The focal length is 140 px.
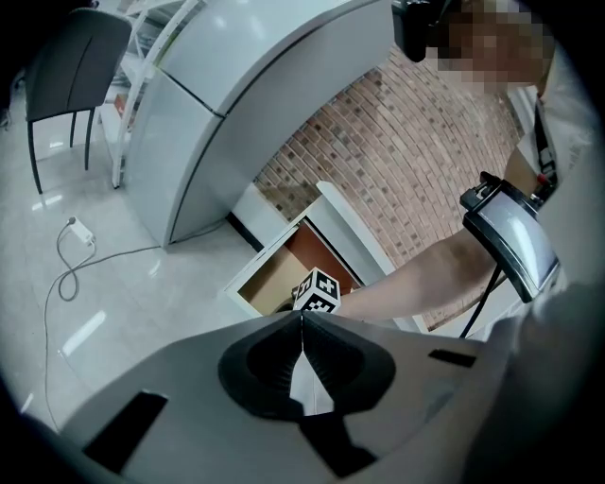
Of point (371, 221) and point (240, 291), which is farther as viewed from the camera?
point (371, 221)

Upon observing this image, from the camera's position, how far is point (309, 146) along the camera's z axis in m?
0.784

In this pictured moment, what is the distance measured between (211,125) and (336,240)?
19.22 inches

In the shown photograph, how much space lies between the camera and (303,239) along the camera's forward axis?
452 millimetres

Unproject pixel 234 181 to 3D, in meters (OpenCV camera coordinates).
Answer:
(-0.370, -0.334, 0.711)

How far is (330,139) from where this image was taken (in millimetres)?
740

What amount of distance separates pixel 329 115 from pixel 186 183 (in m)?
0.839

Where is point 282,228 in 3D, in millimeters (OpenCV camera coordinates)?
(-143, -101, 1014)

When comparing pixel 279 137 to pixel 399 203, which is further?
pixel 399 203

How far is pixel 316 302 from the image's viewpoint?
0.758 ft

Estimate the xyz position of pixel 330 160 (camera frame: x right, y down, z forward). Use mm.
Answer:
(173, -503, 793)

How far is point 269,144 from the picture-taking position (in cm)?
64.6

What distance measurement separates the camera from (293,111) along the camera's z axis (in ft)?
1.669

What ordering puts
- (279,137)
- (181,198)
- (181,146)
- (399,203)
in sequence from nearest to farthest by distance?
(181,146) < (181,198) < (279,137) < (399,203)

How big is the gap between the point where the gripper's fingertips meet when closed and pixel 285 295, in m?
0.329

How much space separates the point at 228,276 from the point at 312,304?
75.7cm

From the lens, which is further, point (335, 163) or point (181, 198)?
point (335, 163)

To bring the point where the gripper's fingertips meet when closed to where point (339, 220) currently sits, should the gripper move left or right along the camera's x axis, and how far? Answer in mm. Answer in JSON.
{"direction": "right", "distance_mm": 91}

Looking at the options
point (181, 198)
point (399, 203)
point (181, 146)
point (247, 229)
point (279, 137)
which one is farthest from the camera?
point (247, 229)

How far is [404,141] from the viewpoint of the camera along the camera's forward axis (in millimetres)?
639

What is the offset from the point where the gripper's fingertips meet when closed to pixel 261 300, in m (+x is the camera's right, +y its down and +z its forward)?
(-0.117, 0.101, 0.249)

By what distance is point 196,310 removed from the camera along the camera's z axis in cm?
56.4

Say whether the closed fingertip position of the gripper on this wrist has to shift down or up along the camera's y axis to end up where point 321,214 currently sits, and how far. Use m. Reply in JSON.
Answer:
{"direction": "up", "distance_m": 0.129}

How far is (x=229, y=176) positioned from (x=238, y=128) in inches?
10.84

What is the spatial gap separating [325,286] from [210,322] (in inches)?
26.77

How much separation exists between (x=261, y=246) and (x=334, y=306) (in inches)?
37.04

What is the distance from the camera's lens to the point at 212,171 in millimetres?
480
